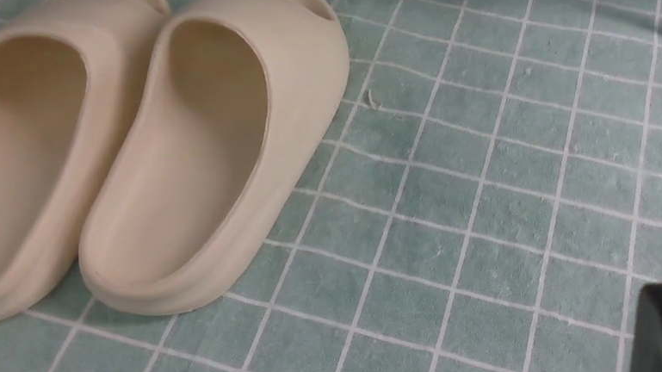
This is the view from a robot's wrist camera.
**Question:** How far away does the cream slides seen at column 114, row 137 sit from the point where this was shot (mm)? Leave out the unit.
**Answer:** 467

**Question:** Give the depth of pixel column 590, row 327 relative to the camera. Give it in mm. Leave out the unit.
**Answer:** 431

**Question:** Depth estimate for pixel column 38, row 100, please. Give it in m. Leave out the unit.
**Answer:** 0.504

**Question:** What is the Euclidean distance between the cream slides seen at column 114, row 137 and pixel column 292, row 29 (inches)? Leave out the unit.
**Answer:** 4.9

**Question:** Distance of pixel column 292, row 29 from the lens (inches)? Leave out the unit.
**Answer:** 19.1

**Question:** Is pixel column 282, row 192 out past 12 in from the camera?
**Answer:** Yes.

